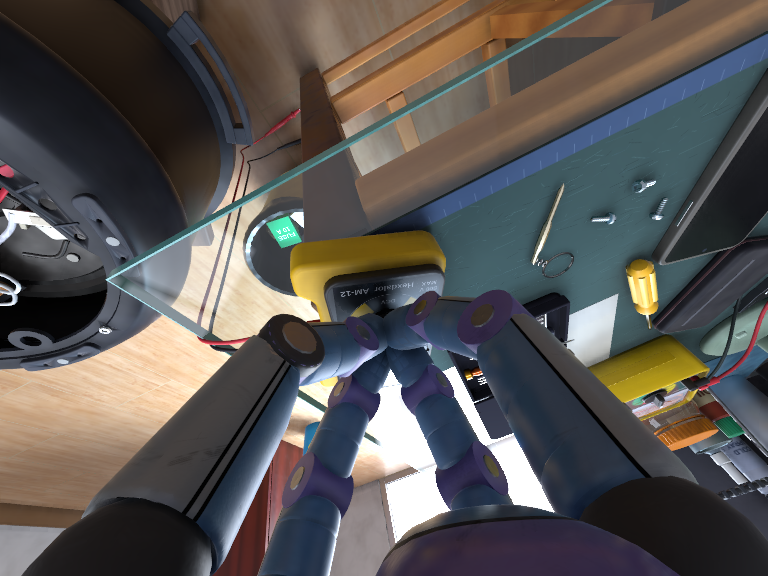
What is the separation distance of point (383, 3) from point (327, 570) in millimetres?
796

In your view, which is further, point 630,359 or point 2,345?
point 630,359

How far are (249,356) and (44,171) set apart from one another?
18.5 centimetres

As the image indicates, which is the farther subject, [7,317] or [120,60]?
[7,317]

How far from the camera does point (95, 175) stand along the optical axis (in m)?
0.172

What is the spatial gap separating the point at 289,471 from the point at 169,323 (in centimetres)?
115.6

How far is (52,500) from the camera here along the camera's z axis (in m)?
1.675

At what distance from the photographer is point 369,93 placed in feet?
1.353

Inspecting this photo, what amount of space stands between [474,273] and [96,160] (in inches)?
9.47

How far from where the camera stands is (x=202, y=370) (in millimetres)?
1192

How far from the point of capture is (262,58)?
1.952 feet

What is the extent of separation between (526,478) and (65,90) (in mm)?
2938

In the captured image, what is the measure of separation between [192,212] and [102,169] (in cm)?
10.0

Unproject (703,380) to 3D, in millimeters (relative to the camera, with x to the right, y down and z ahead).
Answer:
(334, 97, 316)

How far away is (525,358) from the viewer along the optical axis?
73 millimetres

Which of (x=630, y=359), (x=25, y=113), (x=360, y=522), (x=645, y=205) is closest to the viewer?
(x=25, y=113)

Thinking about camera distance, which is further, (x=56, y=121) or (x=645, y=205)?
(x=645, y=205)

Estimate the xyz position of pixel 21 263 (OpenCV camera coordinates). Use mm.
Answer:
(-313, -21, 261)

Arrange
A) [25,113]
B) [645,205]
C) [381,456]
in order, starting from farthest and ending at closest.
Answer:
1. [381,456]
2. [645,205]
3. [25,113]

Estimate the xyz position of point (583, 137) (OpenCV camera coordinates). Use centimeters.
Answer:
(10.7, -8.1, 16.2)

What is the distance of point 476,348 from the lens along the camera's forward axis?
0.093 meters

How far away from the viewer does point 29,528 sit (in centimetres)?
162.9

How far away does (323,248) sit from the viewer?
165mm
